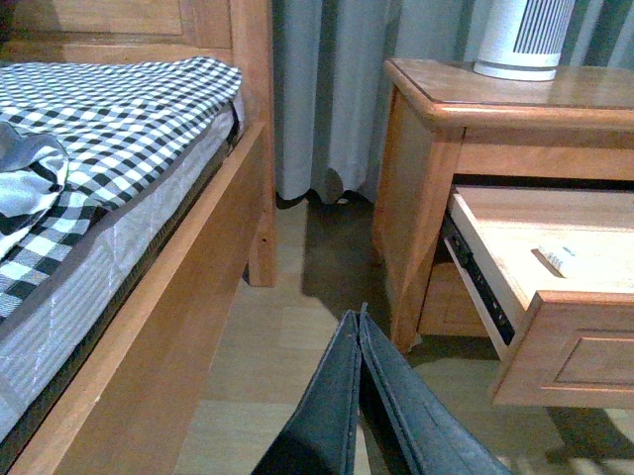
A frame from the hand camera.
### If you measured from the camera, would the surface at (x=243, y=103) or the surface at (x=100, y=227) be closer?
the surface at (x=100, y=227)

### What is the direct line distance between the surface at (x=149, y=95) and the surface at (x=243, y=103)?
10.0 inches

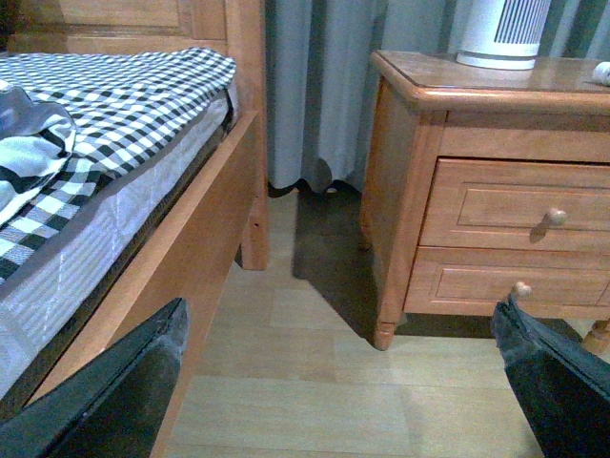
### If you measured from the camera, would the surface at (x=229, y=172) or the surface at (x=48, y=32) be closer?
the surface at (x=229, y=172)

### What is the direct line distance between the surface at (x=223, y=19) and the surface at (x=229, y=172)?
12.6 inches

